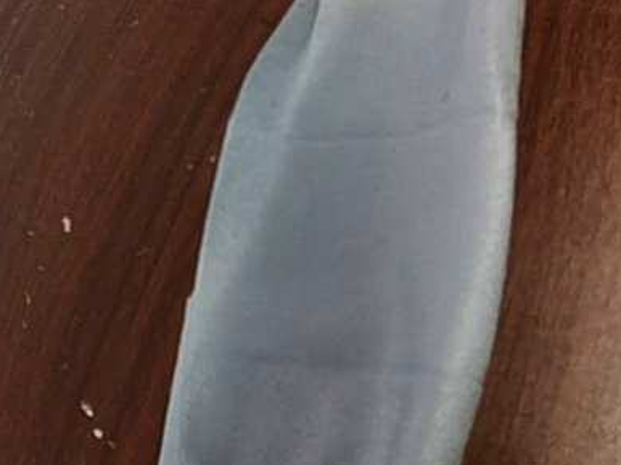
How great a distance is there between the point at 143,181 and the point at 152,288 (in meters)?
0.029

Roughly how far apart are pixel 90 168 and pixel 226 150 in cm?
4.6

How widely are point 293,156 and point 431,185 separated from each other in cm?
3.2

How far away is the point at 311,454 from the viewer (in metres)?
0.098

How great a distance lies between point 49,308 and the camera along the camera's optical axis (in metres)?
0.136

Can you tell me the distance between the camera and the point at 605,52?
10.5cm

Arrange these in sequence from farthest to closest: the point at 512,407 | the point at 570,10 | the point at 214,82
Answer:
1. the point at 214,82
2. the point at 570,10
3. the point at 512,407

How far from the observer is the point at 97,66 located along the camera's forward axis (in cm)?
15.8

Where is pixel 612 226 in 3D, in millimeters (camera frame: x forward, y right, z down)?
(94, 58, -2)

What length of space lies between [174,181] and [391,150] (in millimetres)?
55

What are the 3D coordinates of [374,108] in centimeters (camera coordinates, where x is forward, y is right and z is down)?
(11.5, 1.3, -2.7)

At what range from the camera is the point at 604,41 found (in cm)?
10.6

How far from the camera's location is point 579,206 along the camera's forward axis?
9.7cm

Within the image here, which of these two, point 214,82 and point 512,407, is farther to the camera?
point 214,82

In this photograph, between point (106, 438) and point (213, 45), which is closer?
point (106, 438)

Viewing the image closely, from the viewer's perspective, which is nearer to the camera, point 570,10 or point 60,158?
point 570,10

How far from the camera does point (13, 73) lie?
0.177m

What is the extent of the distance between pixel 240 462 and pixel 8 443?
3.05 inches

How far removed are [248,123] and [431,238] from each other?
0.053 m

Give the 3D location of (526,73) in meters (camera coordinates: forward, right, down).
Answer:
(0.110, 0.046, -0.036)

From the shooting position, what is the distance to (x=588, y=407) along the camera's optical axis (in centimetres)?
8.6

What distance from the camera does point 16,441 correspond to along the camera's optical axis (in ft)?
0.421

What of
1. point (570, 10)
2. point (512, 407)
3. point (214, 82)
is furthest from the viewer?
point (214, 82)
